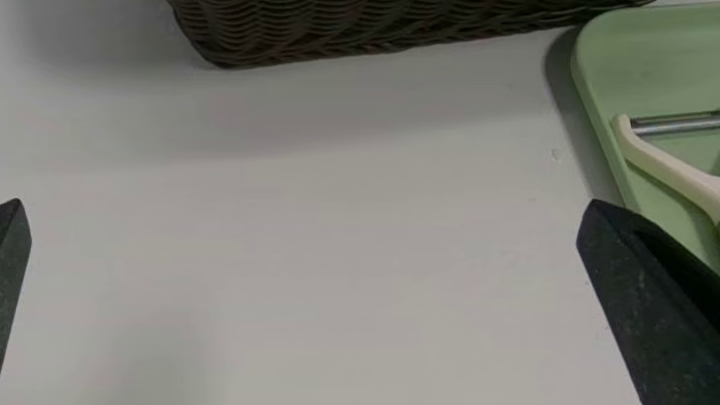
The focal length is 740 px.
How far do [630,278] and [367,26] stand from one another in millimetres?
239

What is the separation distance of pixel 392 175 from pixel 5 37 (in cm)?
19.4

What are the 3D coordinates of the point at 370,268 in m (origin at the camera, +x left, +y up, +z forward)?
(-0.003, -0.026, 0.298)

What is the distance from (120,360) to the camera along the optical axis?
263 mm

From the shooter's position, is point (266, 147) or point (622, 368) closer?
point (622, 368)

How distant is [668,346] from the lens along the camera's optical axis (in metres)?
0.102

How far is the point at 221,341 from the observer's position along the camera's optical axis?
0.273 meters

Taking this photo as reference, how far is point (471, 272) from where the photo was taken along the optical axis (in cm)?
30.3

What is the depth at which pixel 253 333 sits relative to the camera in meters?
0.277

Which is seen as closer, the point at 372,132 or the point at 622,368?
the point at 622,368

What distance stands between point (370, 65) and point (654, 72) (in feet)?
0.428

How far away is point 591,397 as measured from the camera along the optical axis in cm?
28.4

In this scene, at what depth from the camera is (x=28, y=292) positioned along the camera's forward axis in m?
0.271

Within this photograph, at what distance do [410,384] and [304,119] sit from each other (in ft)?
0.413

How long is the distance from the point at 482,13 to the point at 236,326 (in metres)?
0.180

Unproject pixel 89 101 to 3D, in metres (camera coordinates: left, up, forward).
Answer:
(0.122, 0.046, 0.321)

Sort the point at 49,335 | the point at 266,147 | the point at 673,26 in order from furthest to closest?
the point at 673,26
the point at 266,147
the point at 49,335

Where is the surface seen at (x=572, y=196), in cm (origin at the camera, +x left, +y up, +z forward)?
(-8.7, 0.2, 32.9)

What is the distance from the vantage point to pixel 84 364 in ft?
0.853

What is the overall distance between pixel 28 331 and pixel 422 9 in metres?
0.210

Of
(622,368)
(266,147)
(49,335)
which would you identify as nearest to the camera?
(49,335)

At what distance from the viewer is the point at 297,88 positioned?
0.340 m

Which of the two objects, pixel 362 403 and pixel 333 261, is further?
pixel 333 261
